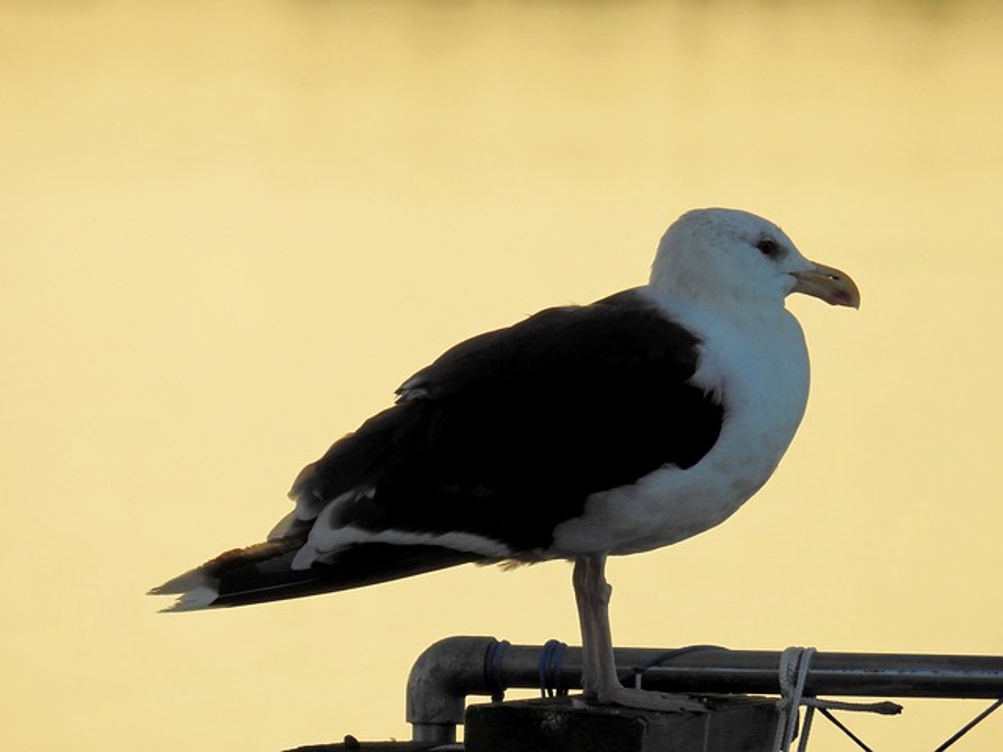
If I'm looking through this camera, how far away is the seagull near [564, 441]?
about 196 cm

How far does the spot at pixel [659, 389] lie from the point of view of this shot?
about 198 cm

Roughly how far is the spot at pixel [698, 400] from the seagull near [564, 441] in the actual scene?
about 12 cm

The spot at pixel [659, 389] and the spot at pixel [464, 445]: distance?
about 17 cm

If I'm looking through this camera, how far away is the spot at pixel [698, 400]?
about 197 cm

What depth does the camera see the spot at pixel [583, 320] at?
about 202 cm

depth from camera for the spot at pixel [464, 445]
about 195 cm

